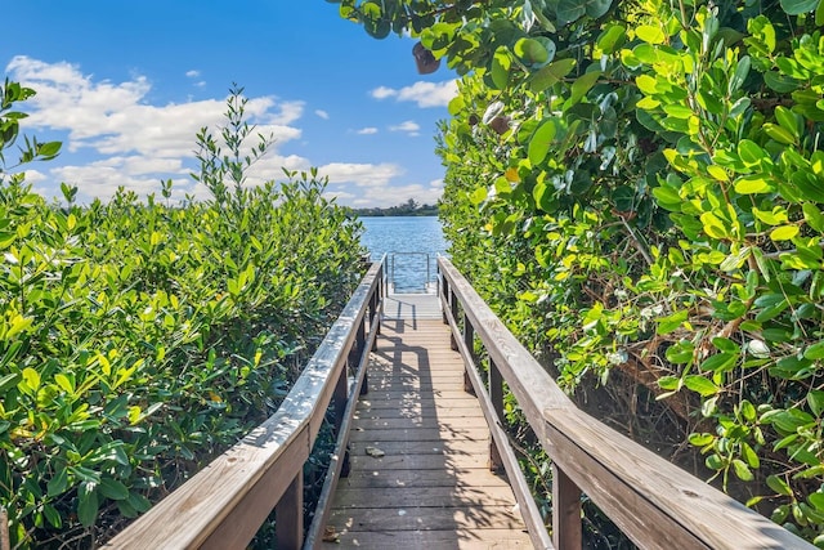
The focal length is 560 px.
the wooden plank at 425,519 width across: 14 centimetres
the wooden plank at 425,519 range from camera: 375 centimetres
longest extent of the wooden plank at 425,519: 126 centimetres
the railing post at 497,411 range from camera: 397 centimetres
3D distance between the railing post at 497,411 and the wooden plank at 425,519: 87 centimetres
